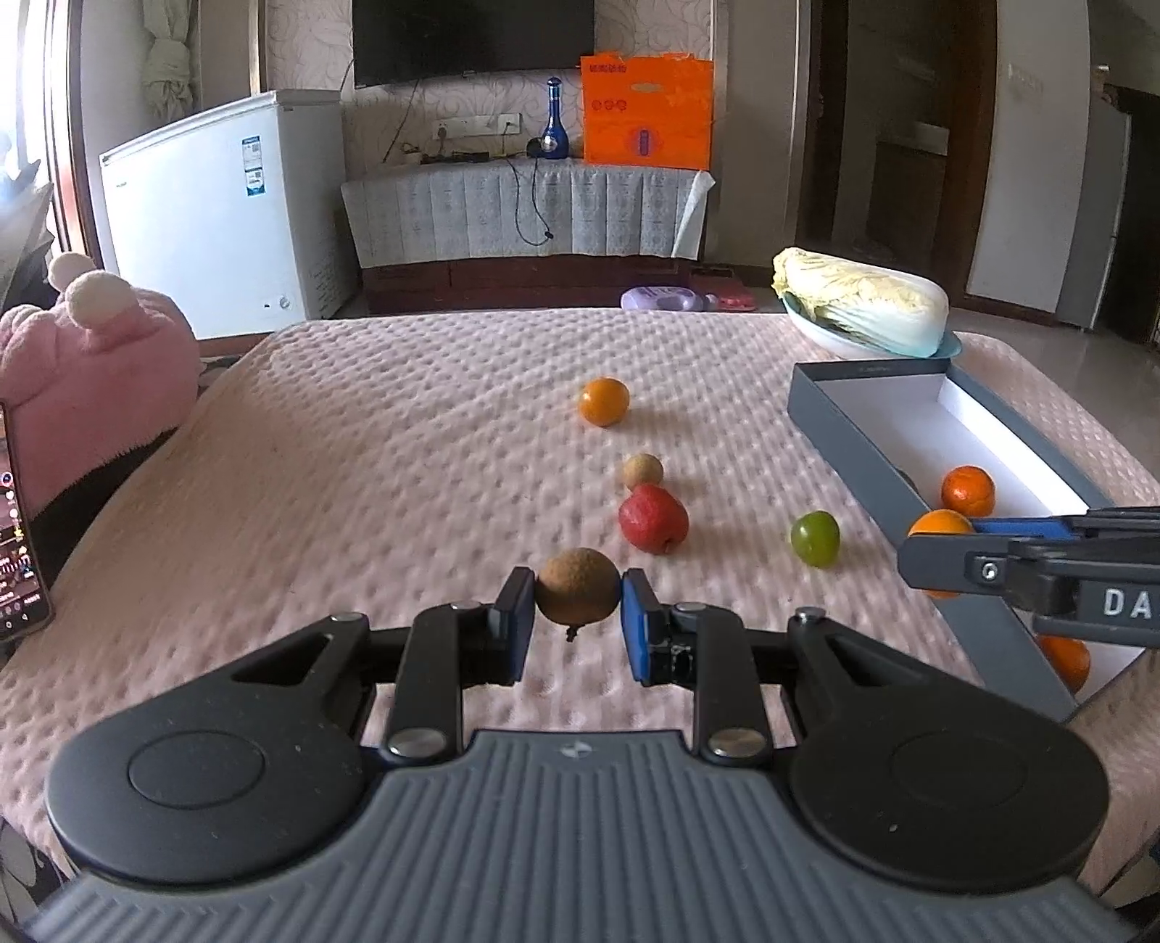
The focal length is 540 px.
Q1. Between saying the box located at <892, 427> is on the photo's right and saying it is on the photo's left, which is the mistake, the second or the first?
A1. the second

Q2. If a torch held at the camera lights two identical objects, which ends up lit more strongly, the apple or the brown kiwi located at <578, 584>?
A2. the brown kiwi

Q3. I want a half-size crop that includes the part of the plate located at <839, 345>. Which half do I discard, left or right?
A3. left

